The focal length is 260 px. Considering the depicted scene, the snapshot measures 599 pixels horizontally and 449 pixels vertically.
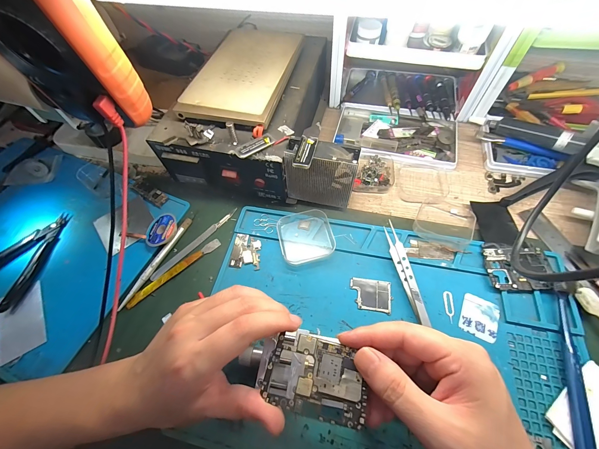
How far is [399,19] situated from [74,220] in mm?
514

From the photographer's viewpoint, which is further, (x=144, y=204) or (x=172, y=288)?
(x=144, y=204)

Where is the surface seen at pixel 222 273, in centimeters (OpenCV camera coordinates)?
(-9.1, 5.9, 30.7)

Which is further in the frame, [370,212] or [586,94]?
[586,94]

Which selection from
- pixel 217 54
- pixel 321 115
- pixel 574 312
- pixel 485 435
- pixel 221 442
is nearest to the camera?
pixel 485 435

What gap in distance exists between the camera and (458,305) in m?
0.276

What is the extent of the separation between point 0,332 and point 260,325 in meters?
0.320

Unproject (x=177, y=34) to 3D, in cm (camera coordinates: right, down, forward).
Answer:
(-20.4, -31.8, 43.4)

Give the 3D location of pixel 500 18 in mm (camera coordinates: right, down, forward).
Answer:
(239, -246, 309)

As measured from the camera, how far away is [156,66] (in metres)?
0.474

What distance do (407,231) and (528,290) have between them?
5.23 inches

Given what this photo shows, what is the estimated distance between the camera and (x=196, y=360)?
0.554ft

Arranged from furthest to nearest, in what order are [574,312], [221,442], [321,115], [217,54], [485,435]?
1. [321,115]
2. [217,54]
3. [574,312]
4. [221,442]
5. [485,435]

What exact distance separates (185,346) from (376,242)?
0.743 ft

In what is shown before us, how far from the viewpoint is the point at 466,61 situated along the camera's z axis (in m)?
0.345

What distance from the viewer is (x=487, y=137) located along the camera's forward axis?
371 mm

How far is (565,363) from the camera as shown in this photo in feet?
0.779

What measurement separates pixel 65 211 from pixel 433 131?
550 millimetres

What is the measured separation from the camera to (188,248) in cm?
32.9

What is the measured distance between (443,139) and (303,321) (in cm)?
33.8

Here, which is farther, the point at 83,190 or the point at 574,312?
the point at 83,190

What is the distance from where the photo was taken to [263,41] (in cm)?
36.1

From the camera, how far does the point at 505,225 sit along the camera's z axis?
0.316 metres
